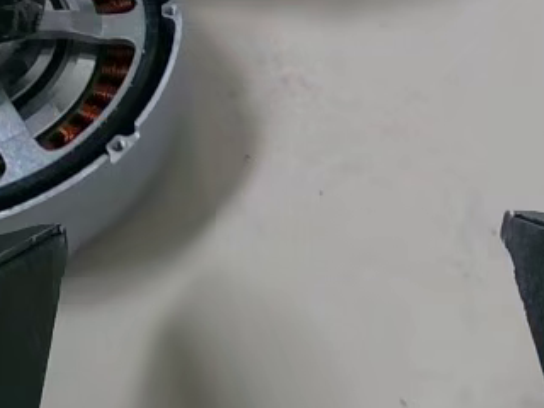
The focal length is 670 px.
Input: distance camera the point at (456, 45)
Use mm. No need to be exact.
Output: 178 millimeters
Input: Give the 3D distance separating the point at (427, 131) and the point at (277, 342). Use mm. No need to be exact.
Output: 63 millimeters
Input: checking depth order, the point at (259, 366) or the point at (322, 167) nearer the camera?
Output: the point at (259, 366)
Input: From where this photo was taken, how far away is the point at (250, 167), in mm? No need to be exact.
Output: 153 millimeters
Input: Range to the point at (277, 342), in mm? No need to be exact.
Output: 135 millimeters
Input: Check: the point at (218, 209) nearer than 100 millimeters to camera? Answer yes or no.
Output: no
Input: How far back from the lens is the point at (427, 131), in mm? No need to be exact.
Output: 163 millimeters
